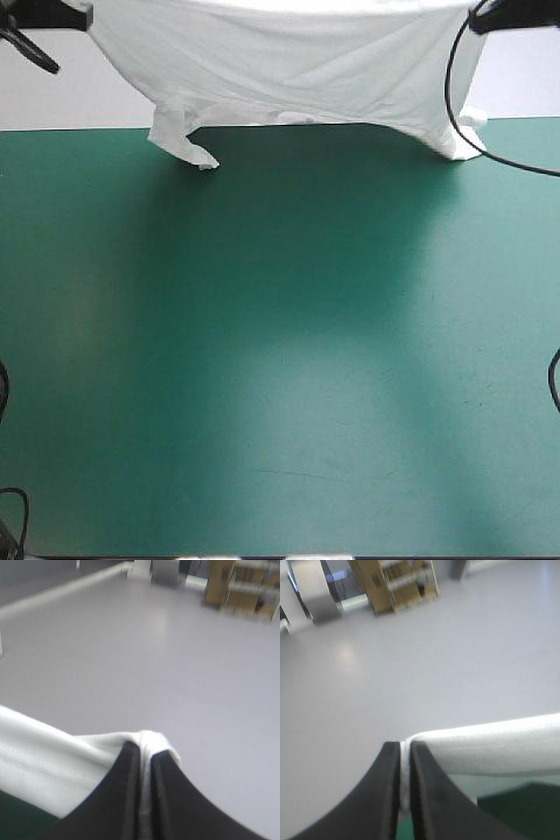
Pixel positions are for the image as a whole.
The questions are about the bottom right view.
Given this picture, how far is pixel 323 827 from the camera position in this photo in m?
0.06

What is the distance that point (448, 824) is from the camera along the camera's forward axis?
65 millimetres

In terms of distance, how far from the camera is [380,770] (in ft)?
0.30

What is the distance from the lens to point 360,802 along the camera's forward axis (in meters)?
0.07

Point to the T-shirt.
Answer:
(511, 747)

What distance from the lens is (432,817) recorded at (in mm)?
68

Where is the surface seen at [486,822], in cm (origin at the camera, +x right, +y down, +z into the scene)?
(1.5, 2.7, 6.7)

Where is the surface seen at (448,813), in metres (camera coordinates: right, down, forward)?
(0.007, 0.027, 0.070)

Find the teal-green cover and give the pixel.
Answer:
(528, 811)

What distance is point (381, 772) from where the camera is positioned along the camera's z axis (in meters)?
0.09

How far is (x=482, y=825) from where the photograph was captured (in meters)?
0.07

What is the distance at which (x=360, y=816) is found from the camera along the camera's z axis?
0.07 metres

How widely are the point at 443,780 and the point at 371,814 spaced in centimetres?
2.7

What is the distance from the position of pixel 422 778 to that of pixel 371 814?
23 mm
